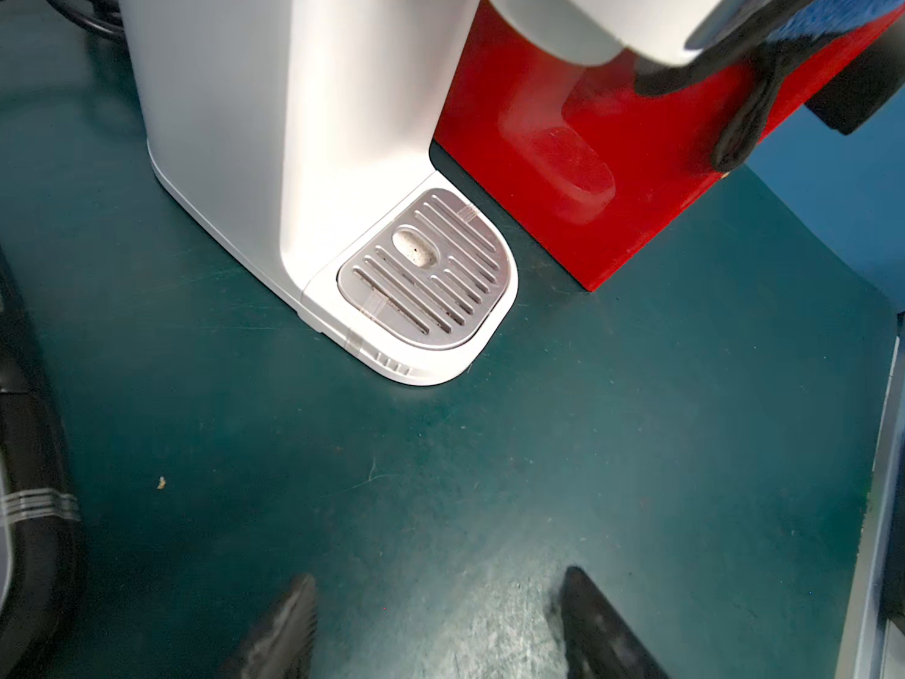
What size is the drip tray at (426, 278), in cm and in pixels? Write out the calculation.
True size ≈ 6.7 cm
Opposite edges: (387, 226), (477, 328)
Size in pixels = √((477 − 387)² + (328 − 226)²) = 136 px
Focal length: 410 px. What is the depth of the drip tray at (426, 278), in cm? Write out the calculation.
Distance = focal length × true size / size in pixels = 410 × 6.7 / 136 = 20.2 cm
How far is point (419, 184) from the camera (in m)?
0.226
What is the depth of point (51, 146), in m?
0.185
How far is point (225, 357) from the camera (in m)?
0.175
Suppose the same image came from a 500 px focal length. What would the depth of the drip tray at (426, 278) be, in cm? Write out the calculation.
Distance = focal length × true size / size in pixels = 500 × 6.7 / 136 = 24.6 cm
